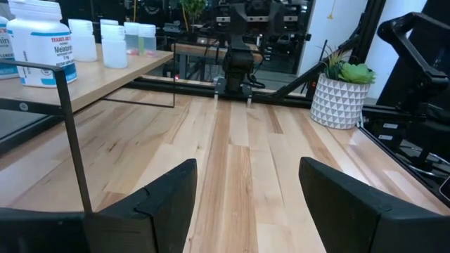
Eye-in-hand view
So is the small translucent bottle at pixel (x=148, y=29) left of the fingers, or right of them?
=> Left.
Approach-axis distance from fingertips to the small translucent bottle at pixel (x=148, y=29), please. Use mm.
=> 392 mm.
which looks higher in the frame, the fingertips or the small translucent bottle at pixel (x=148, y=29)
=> The small translucent bottle at pixel (x=148, y=29).
